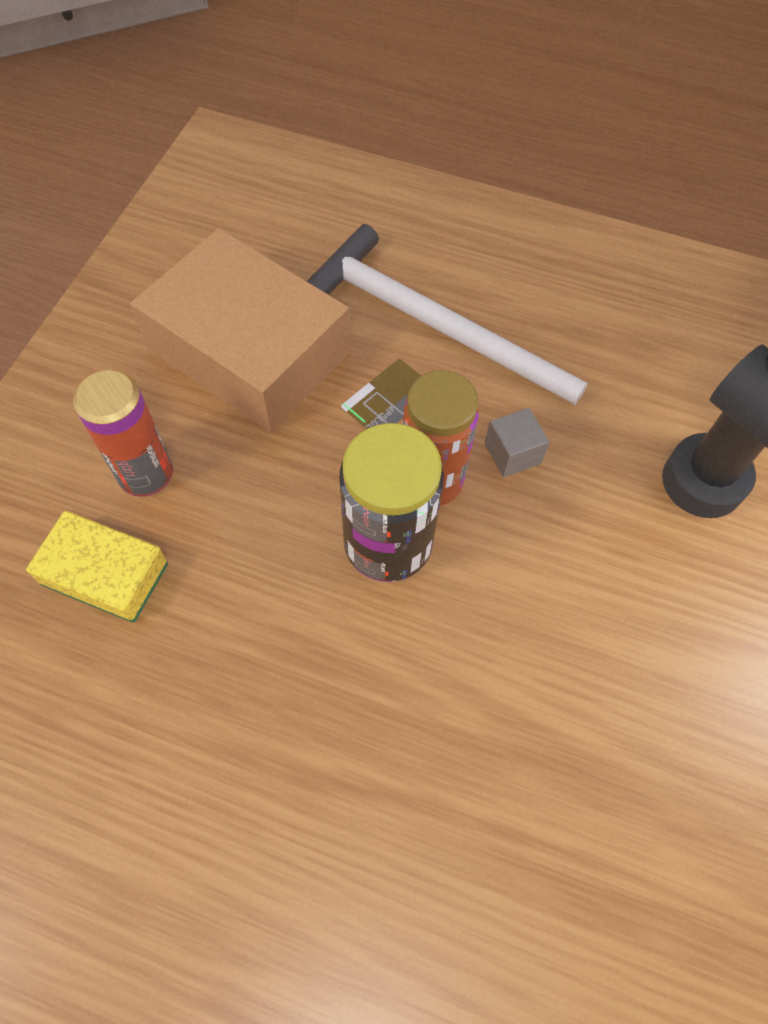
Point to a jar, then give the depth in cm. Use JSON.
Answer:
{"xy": [445, 422], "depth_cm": 62.9}

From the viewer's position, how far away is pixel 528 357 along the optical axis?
80.0 cm

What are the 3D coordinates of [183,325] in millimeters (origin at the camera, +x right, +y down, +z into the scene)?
(-191, -178, 755)

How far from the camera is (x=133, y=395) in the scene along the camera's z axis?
64.2cm

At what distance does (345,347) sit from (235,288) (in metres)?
0.12

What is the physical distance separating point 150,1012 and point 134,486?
418 millimetres

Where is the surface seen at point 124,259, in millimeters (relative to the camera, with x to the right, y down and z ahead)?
(-290, -282, 884)

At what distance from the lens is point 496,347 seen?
80.8cm

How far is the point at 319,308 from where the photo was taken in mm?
767

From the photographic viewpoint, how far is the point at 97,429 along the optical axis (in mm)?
642

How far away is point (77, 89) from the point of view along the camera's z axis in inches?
80.09

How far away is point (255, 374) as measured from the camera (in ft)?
2.40

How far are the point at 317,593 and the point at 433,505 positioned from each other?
160mm

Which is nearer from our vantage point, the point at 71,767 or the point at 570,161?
the point at 71,767

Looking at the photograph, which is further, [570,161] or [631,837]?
[570,161]

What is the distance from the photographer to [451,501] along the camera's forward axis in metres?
0.75

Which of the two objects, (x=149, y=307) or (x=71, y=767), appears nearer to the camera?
(x=71, y=767)

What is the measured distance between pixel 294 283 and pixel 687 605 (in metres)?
0.48
